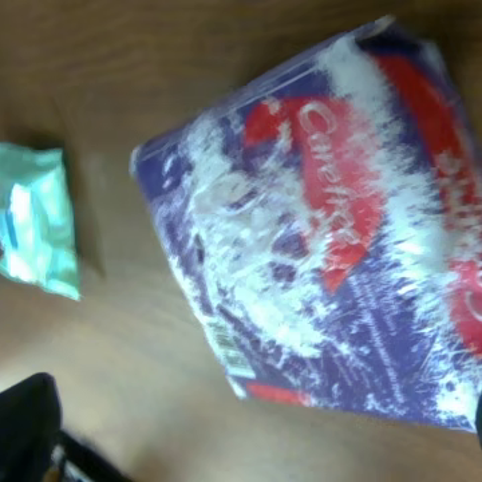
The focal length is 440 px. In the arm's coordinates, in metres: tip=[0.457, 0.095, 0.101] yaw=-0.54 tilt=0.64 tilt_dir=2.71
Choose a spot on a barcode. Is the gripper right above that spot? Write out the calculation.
Barcode: at (218, 334)
Going straight down, the gripper lands at: (428, 223)
Gap right in the picture ≈ -0.061 m
Gap up in the picture ≈ -0.047 m
Picture right, in the arm's axes = (cos(yaw), sin(yaw)) = (cos(-0.54), sin(-0.54)) = (0.858, -0.514)
Picture up, in the arm's axes = (-sin(yaw), cos(yaw)) = (0.514, 0.858)
Move = gap right * picture right + gap up * picture up = -0.061 * (0.858, -0.514) + (-0.047) * (0.514, 0.858) = (-0.076, -0.009) m
New position = tip + move = (0.457, 0.095) + (-0.076, -0.009) = (0.381, 0.086) m
Length of the move = sqrt((-0.076)^2 + (-0.009)^2) = 0.077 m
Lined up (within 0.02 m)? 0.077 >= 0.02, so no
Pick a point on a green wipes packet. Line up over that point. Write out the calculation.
Green wipes packet: at (22, 196)
Going straight down, the gripper lands at: (428, 223)
Gap right in the picture ≈ -0.280 m
Gap up in the picture ≈ -0.047 m, after correcting for the viewing angle (in raw pixels, the point is above the landing spot)
Picture right, in the arm's axes = (cos(yaw), sin(yaw)) = (cos(-0.54), sin(-0.54)) = (0.858, -0.514)
Picture up, in the arm's axes = (-sin(yaw), cos(yaw)) = (0.514, 0.858)
Move = gap right * picture right + gap up * picture up = -0.280 * (0.858, -0.514) + (-0.047) * (0.514, 0.858) = (-0.264, 0.104) m
New position = tip + move = (0.457, 0.095) + (-0.264, 0.104) = (0.193, 0.199) m
Length of the move = sqrt((-0.264)^2 + 0.104^2) = 0.284 m
Lined up before the move (within 0.02 m)? 0.284 >= 0.02, so no
